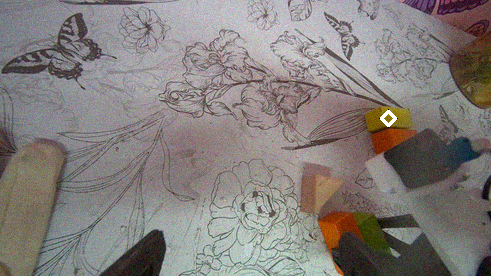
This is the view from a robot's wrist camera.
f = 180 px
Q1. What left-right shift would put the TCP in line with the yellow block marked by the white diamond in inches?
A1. right 7.9 inches

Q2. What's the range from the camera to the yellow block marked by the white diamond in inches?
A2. approx. 10.7 inches

